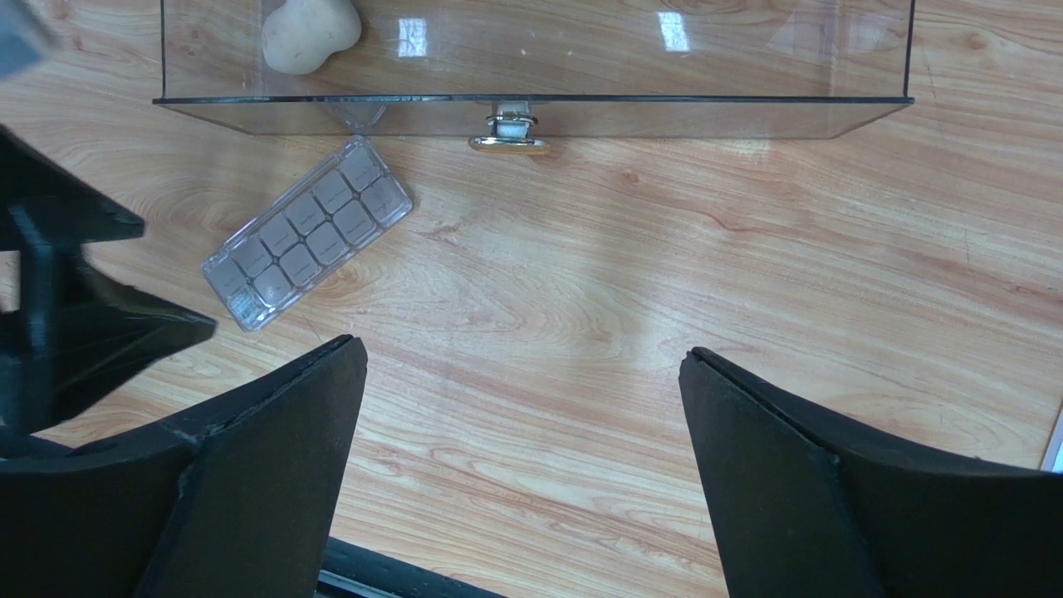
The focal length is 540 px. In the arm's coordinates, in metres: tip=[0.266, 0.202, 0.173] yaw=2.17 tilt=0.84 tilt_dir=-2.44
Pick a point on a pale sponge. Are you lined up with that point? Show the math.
Pale sponge: at (311, 27)
Spot straight below the gripper: (558, 315)
Error right in the picture ≈ -0.121 m
Error up in the picture ≈ 0.151 m
Picture right, in the arm's axes = (cos(yaw), sin(yaw)) = (cos(2.17), sin(2.17)) = (-0.564, 0.826)
Picture up, in the arm's axes = (-sin(yaw), cos(yaw)) = (-0.826, -0.564)
Move = error right × picture right + error up × picture up = -0.121 × (-0.564, 0.826) + 0.151 × (-0.826, -0.564) = (-0.056, -0.185) m
New position = tip + move = (0.266, 0.202) + (-0.056, -0.185) = (0.210, 0.017) m
Length of the move = √((-0.056)² + (-0.185)²) = 0.193 m
Lined up (within 0.02 m)? 0.193 ≥ 0.02, so no
